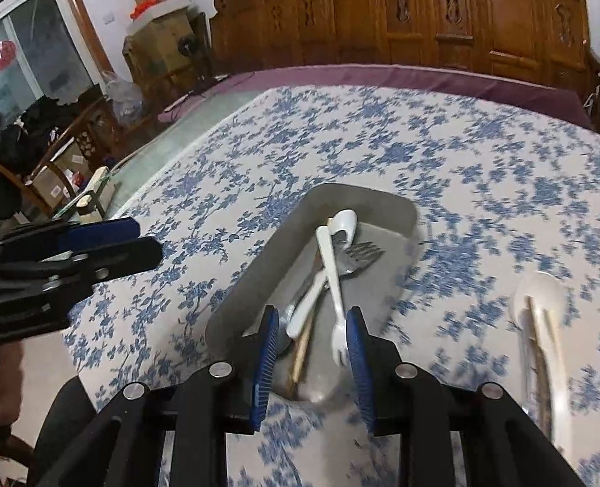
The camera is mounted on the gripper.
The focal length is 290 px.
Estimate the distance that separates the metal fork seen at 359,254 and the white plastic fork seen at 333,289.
About 47 millimeters.
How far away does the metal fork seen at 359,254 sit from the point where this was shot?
About 285 millimeters.
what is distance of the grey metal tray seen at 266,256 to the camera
About 274 millimeters.
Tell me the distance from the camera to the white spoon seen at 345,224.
About 309 millimeters.
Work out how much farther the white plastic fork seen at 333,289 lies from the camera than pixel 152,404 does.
About 201 millimeters.
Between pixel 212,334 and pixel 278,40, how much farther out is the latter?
About 1070 millimeters.
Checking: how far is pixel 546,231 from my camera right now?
About 243 millimeters.
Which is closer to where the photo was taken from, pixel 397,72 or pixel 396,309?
Pixel 396,309.
